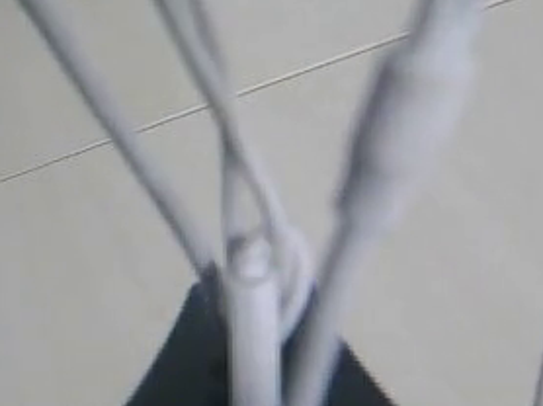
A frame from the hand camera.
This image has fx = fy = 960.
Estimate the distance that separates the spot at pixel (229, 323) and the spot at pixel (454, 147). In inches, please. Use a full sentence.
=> Between the spot at pixel (229, 323) and the spot at pixel (454, 147), the distance is 19.1 in.
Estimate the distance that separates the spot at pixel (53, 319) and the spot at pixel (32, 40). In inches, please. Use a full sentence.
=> Between the spot at pixel (53, 319) and the spot at pixel (32, 40), the distance is 12.1 in.
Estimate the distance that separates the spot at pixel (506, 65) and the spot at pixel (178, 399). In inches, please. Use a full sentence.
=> Between the spot at pixel (506, 65) and the spot at pixel (178, 399), the distance is 22.2 in.
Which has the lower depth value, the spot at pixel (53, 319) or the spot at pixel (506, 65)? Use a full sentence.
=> The spot at pixel (53, 319) and the spot at pixel (506, 65) differ in depth, and the closer of them is the spot at pixel (53, 319).
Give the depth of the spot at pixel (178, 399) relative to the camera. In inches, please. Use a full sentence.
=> In this image, the depth of the spot at pixel (178, 399) is roughly 3.6 in.
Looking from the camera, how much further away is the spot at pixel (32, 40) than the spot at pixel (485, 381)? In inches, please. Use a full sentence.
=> Measured from the camera, the spot at pixel (32, 40) sits behind the spot at pixel (485, 381) by 12.0 in.
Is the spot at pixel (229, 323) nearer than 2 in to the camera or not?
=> no
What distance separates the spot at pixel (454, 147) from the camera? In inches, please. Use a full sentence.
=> From the look of it, the spot at pixel (454, 147) is 22.5 in from the camera.
